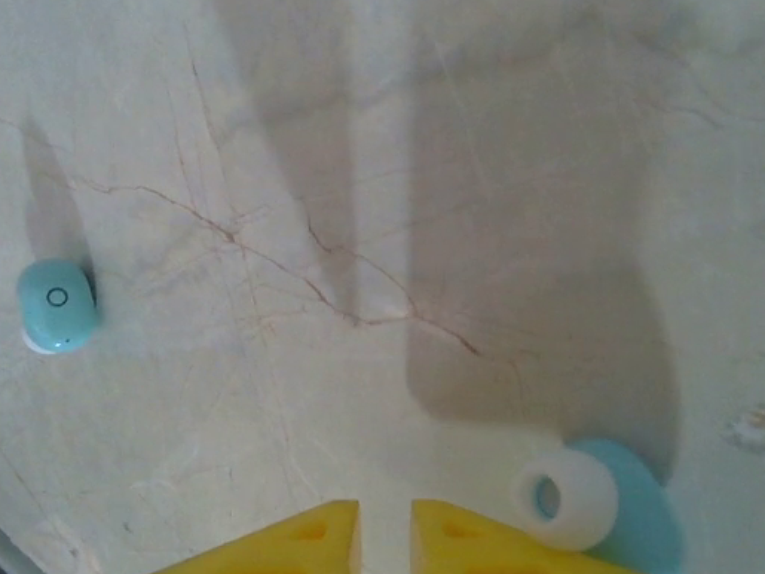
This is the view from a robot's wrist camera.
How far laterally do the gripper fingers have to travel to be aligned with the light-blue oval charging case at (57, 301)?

left 72 millimetres

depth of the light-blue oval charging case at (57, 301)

129 millimetres

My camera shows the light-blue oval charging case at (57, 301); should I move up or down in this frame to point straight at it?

up

